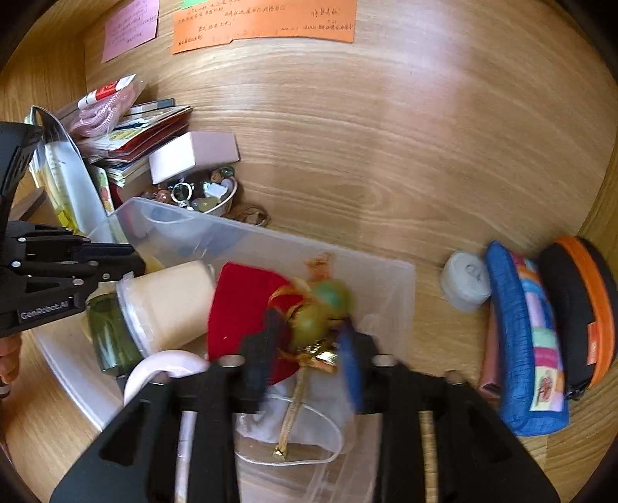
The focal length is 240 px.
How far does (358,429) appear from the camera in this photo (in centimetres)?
10.1

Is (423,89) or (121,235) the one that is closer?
(423,89)

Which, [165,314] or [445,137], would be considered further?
[445,137]

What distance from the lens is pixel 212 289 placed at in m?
0.151

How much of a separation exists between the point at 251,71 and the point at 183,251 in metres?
0.198

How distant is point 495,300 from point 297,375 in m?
0.199

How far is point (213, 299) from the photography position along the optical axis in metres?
0.139

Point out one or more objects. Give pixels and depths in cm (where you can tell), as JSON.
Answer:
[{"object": "black-orange case", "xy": [579, 309]}, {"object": "white roll", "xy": [463, 282], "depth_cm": 20.5}, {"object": "blue pouch", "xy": [521, 341]}, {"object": "beaded charm", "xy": [320, 313], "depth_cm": 11.2}, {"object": "green jar", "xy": [108, 341], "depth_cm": 11.5}]

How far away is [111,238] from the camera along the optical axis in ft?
0.565

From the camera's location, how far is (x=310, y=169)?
0.236 m

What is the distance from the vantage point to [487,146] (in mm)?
154

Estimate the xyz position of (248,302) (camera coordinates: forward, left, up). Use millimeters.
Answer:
(131, 32, -26)

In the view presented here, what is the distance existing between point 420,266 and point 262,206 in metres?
0.201

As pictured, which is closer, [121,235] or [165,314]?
[165,314]

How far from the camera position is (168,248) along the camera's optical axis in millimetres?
227

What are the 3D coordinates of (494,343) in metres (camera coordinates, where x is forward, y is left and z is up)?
(0.161, -0.178, -0.081)

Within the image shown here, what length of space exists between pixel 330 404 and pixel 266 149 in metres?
0.238

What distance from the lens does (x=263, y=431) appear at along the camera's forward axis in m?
0.109
